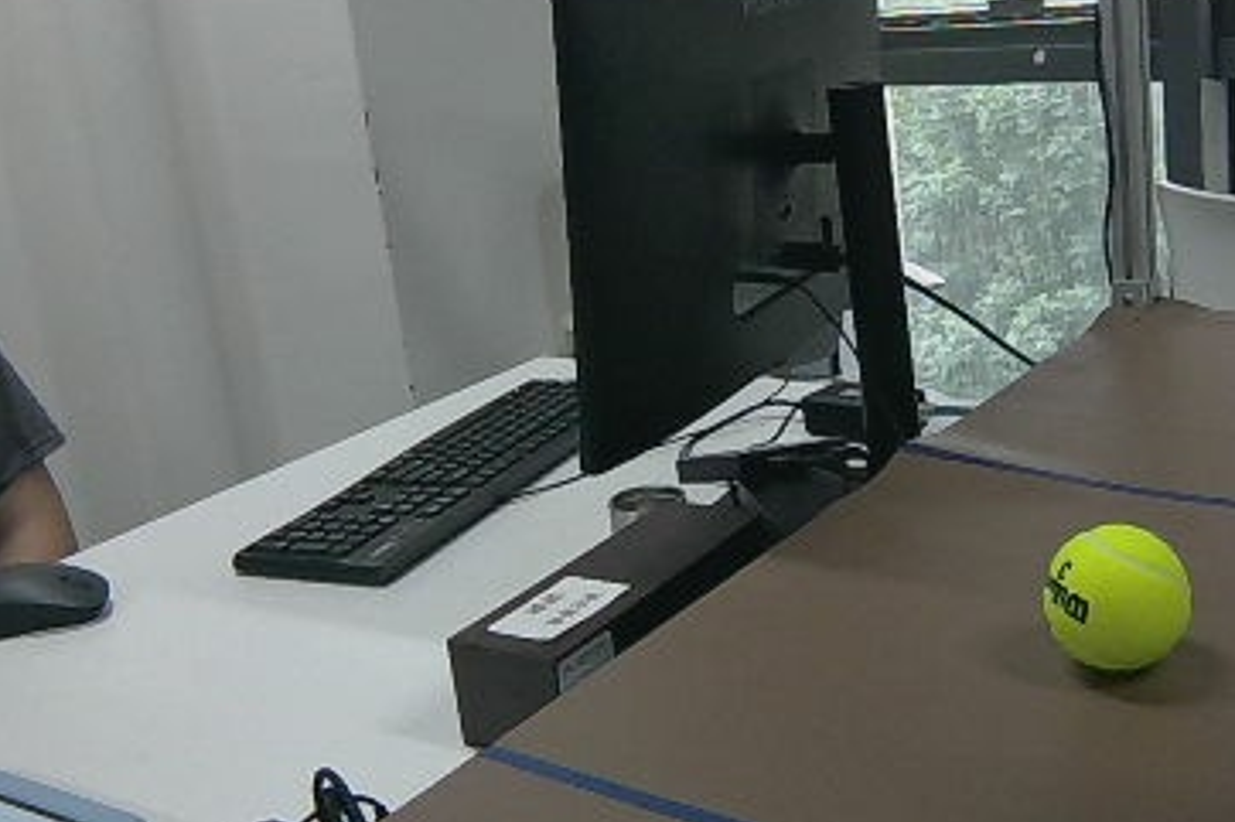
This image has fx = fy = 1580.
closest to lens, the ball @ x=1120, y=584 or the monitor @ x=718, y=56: ball
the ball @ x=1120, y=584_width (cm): 6.7
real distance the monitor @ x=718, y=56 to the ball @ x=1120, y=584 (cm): 49.9
